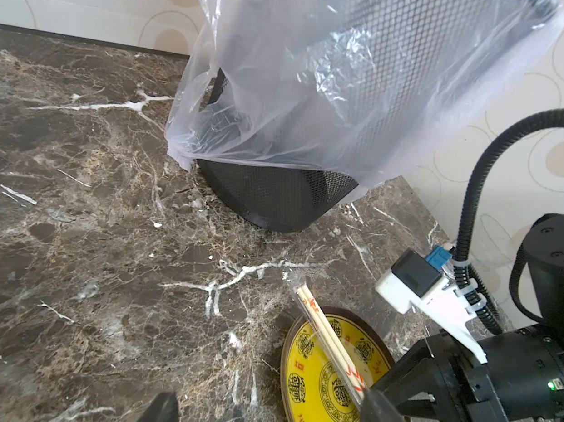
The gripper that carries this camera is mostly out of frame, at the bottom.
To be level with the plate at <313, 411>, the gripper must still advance 11.0cm.
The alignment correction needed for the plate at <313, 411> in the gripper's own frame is 3.9cm right and 16.0cm down.
